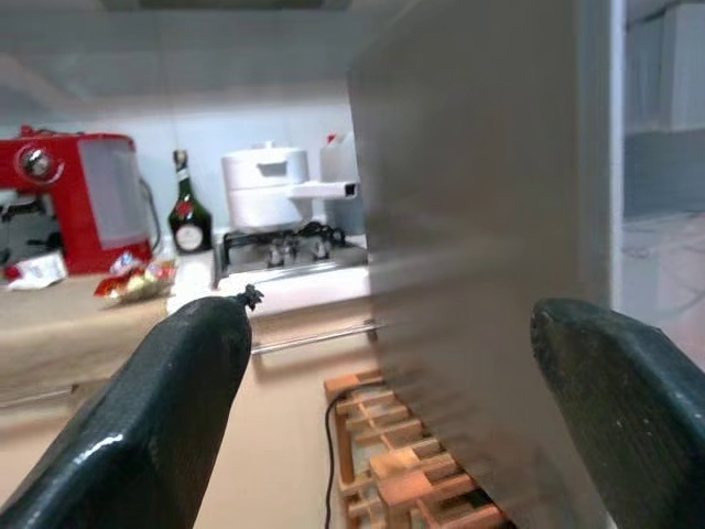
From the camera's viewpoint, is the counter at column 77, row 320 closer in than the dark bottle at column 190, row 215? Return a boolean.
true
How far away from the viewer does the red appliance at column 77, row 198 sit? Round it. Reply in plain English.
Close to 86 centimeters.
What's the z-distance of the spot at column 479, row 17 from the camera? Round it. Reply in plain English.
I'd say 32 centimeters.
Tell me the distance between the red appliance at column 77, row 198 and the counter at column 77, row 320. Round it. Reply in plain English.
I get 38 centimeters.
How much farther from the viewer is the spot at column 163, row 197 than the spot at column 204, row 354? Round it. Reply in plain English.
By about 103 centimeters.
